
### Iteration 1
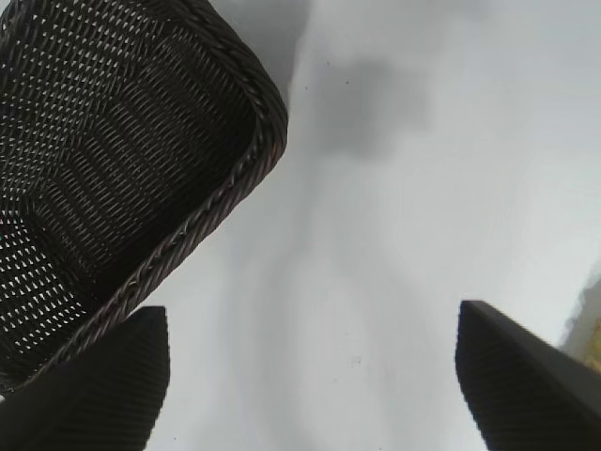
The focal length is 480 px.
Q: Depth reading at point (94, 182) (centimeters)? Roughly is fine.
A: About 39 centimetres.

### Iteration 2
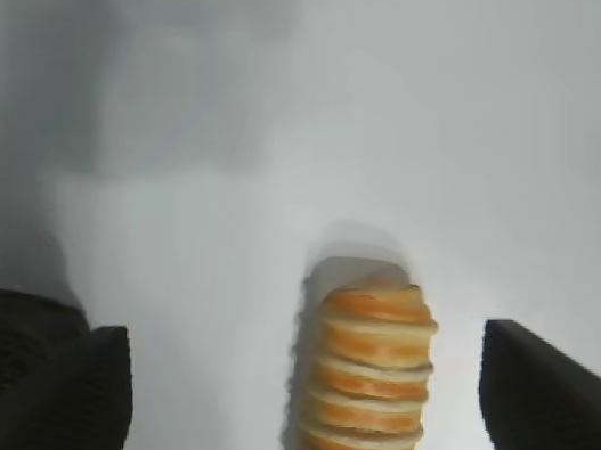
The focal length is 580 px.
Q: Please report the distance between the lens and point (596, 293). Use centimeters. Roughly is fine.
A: About 34 centimetres.
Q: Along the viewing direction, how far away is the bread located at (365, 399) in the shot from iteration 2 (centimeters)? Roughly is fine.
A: About 30 centimetres.
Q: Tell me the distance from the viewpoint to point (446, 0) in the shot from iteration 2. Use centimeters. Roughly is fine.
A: About 34 centimetres.
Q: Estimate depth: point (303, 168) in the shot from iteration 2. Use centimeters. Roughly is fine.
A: About 34 centimetres.
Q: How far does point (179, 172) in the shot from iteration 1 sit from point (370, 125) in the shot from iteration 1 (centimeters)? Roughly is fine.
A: About 15 centimetres.
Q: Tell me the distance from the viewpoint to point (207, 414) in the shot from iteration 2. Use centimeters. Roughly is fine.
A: About 34 centimetres.
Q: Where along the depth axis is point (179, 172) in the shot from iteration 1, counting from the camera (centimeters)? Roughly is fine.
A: About 37 centimetres.
